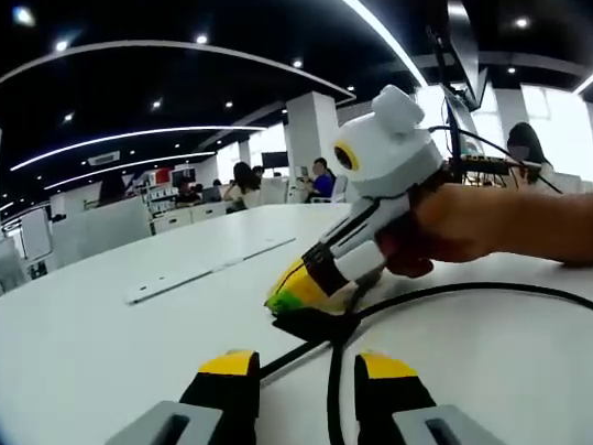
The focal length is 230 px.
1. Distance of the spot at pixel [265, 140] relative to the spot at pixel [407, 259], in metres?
5.839
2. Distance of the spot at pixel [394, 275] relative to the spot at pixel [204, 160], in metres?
6.393
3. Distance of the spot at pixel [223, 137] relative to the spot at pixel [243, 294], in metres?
6.174
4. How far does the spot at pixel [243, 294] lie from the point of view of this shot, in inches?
9.1
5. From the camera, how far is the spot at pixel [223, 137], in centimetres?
563.3
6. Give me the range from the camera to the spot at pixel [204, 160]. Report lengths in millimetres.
5792
